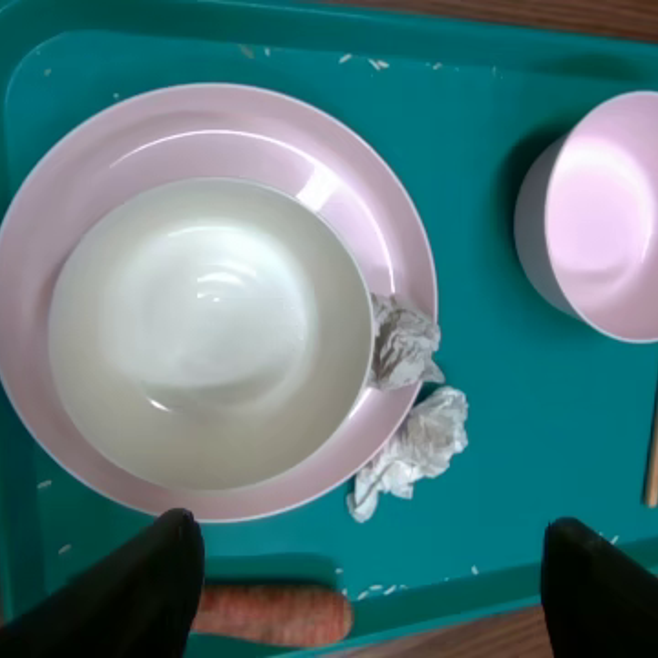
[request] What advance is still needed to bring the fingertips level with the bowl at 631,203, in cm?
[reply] I'd say 25.7 cm.
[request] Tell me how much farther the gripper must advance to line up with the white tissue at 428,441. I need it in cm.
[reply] 15.2 cm from the fingertips.
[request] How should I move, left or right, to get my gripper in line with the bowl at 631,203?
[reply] It's right for the bowl at 631,203.
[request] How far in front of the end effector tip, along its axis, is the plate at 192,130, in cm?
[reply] Looks like 18.8 cm.
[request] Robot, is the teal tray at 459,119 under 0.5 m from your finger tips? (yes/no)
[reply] yes
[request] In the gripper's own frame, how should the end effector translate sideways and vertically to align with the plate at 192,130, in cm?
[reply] In the end effector's frame, pointing the fingers straight at the plate at 192,130 calls for a shift of 7.6 cm left and 3.8 cm up.
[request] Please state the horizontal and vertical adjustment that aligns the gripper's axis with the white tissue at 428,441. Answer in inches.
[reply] Move the gripper 1.0 in right and 3.7 in down.
